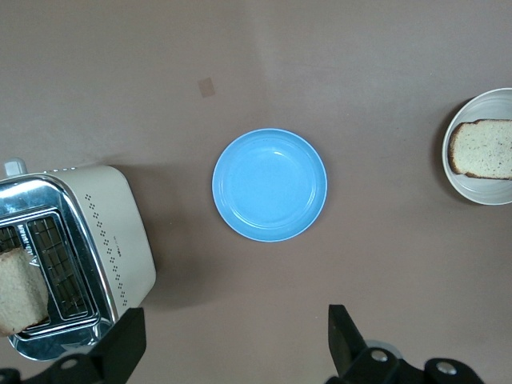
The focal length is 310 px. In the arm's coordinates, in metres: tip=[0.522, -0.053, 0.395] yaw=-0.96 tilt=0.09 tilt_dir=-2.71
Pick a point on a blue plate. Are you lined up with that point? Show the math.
Blue plate: pixel (269, 184)
Where the gripper would land: (256, 190)
Gap right in the image ≈ 0.023 m
Gap up in the image ≈ 0.012 m
Image right, in the arm's axes = (cos(yaw), sin(yaw)) = (cos(-0.96), sin(-0.96)) = (0.574, -0.819)
Image up, in the arm's axes = (-sin(yaw), cos(yaw)) = (0.819, 0.574)
Move = gap right × image right + gap up × image up = 0.023 × (0.574, -0.819) + 0.012 × (0.819, 0.574) = (0.023, -0.012) m
New position = tip + move = (0.522, -0.053) + (0.023, -0.012) = (0.545, -0.065) m
Distance to move = √(0.023² + (-0.012)²) = 0.026 m
Lined up (within 0.02 m)? 0.026 ≥ 0.02, so no
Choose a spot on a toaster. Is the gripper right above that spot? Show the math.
Toaster: pixel (74, 216)
Where the gripper would land: (256, 190)
Gap right in the image ≈ -0.225 m
Gap up in the image ≈ 0.001 m
Image right, in the arm's axes = (cos(yaw), sin(yaw)) = (cos(-0.96), sin(-0.96)) = (0.574, -0.819)
Image up, in the arm's axes = (-sin(yaw), cos(yaw)) = (0.819, 0.574)
Move = gap right × image right + gap up × image up = -0.225 × (0.574, -0.819) + 0.001 × (0.819, 0.574) = (-0.128, 0.185) m
New position = tip + move = (0.522, -0.053) + (-0.128, 0.185) = (0.394, 0.132) m
Distance to move = √((-0.128)² + 0.185²) = 0.225 m
Lined up (within 0.02 m)? 0.225 ≥ 0.02, so no
